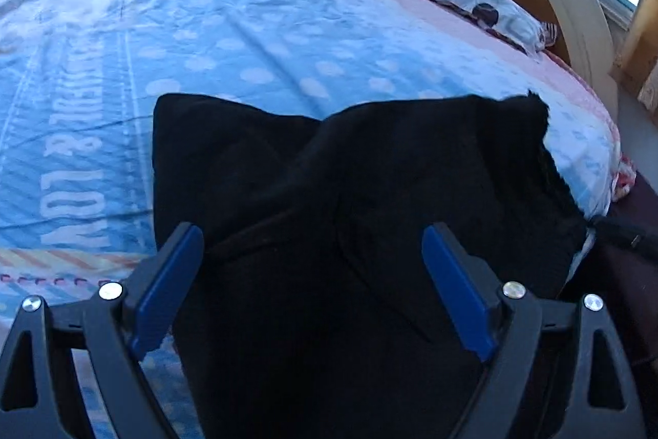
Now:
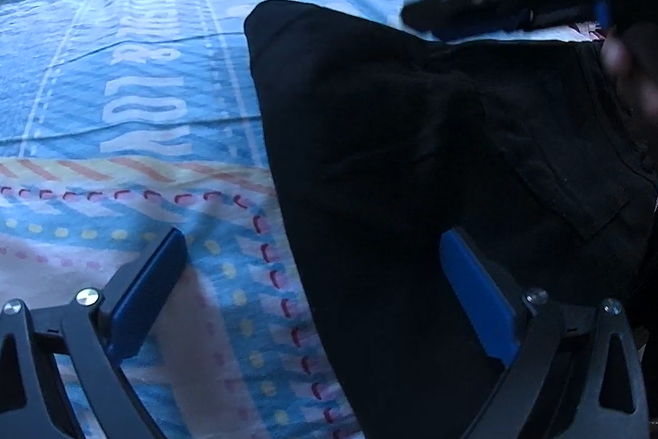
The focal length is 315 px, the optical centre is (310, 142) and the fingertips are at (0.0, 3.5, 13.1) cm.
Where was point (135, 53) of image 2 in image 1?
[63, 144]
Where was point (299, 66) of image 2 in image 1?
[185, 164]
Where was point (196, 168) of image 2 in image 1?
[112, 259]
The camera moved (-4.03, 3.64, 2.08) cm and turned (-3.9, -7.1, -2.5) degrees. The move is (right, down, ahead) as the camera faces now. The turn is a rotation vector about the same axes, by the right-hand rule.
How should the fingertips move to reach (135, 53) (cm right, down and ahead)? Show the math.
Match in image 1: (63, 144)
Lens distortion: too large to triangulate
Depth by eye: about 17.1 cm
Right of the camera: about -11.0 cm
Down from the camera: about -5.6 cm
Offset = (right, down, depth) - fingertips = (-11.0, -5.6, 17.1) - (0.0, 3.5, 13.1) = (-11.0, -9.1, 4.0) cm
Between the fingers? no
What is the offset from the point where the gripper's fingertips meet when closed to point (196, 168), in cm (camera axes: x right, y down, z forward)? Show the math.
Match in image 1: (112, 259)
Lens distortion: too large to triangulate
Depth by eye: about 12.7 cm
Right of the camera: about -4.8 cm
Down from the camera: about 1.1 cm
Offset = (right, down, depth) - fingertips = (-4.8, 1.1, 12.7) - (0.0, 3.5, 13.1) = (-4.8, -2.4, -0.4) cm
Between the fingers? no
